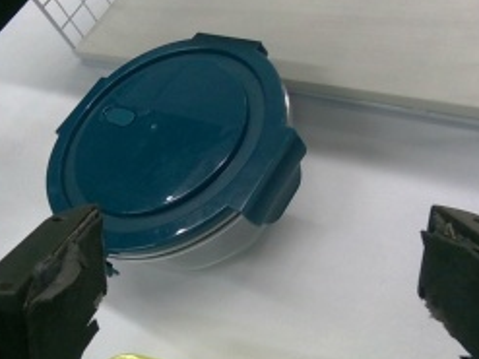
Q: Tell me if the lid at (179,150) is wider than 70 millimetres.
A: yes
